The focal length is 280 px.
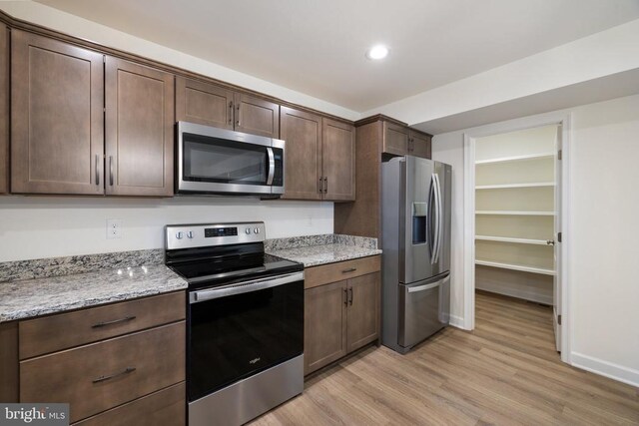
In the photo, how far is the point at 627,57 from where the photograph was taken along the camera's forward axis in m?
1.77

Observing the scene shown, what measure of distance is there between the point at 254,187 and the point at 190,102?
0.70 meters

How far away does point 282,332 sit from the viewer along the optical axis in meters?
1.92

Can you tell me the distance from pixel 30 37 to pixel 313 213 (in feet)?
7.50

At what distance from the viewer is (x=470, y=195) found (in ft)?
9.98

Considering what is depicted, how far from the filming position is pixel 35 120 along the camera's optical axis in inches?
54.3

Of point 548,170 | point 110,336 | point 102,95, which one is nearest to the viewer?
point 110,336

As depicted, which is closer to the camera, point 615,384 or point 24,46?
point 24,46

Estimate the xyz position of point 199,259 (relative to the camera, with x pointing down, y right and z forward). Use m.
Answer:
(0.34, -0.88, 2.03)

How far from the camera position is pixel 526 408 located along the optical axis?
1881mm

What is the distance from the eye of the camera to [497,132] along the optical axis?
9.26ft

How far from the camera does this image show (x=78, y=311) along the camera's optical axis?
48.1 inches

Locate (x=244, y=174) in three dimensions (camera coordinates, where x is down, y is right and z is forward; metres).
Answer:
(-0.29, -0.56, 2.04)

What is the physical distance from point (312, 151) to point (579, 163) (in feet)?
7.51

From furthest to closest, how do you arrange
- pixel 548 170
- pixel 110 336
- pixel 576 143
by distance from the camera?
1. pixel 548 170
2. pixel 576 143
3. pixel 110 336

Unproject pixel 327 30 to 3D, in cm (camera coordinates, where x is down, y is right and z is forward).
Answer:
(-123, 6, 186)

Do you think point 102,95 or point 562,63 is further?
point 562,63

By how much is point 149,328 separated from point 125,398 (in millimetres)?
331

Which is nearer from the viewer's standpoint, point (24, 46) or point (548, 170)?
point (24, 46)

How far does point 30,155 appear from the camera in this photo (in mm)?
1373

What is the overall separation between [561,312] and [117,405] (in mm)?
3343

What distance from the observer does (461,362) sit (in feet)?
7.98

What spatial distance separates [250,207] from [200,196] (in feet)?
1.79
